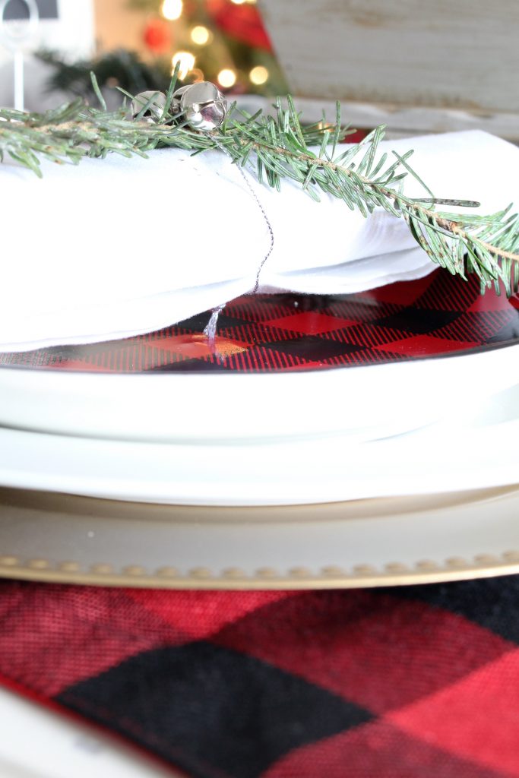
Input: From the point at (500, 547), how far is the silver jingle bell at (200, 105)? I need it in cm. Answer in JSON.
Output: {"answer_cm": 24}
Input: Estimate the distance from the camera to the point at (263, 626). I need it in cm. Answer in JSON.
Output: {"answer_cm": 50}
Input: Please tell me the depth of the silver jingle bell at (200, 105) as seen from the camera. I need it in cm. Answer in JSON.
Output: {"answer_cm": 59}
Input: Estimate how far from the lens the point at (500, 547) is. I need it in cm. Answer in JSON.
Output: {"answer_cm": 51}
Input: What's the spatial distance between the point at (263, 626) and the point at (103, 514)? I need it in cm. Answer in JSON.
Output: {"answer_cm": 8}
